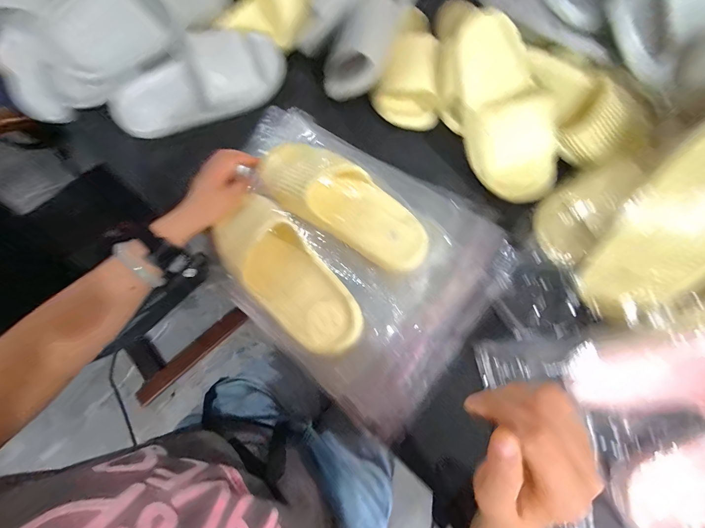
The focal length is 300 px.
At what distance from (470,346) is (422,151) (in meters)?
0.295

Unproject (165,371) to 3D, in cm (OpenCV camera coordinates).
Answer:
(-69.5, 40.0, 109.9)

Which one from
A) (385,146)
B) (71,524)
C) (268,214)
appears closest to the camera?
(71,524)

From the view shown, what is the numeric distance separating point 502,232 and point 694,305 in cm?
19.5

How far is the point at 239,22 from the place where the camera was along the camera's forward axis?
0.502 meters

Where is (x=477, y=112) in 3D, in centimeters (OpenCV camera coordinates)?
(16.8, -20.4, 39.8)

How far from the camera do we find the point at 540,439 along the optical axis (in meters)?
0.166

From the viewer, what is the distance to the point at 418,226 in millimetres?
401

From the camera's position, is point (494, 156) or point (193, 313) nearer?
point (494, 156)

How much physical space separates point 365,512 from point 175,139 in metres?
0.673

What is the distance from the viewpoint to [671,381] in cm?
29.9

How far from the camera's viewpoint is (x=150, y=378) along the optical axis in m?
1.091

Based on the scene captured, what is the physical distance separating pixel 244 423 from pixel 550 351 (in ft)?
1.447

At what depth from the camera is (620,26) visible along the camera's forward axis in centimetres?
35.3

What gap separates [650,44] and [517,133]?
0.159 metres

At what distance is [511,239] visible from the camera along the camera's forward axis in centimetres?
39.5

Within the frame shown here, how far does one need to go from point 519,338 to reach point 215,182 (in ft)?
1.464

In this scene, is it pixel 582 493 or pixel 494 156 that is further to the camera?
pixel 494 156

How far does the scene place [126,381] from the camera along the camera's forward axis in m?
1.097

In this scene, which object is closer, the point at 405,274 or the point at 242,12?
the point at 405,274

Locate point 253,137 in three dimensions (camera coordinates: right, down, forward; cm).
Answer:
(-15.8, -20.2, 47.0)

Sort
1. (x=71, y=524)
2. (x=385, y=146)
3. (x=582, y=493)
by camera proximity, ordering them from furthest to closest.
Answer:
(x=385, y=146) → (x=71, y=524) → (x=582, y=493)

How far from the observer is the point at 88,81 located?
47.0 cm
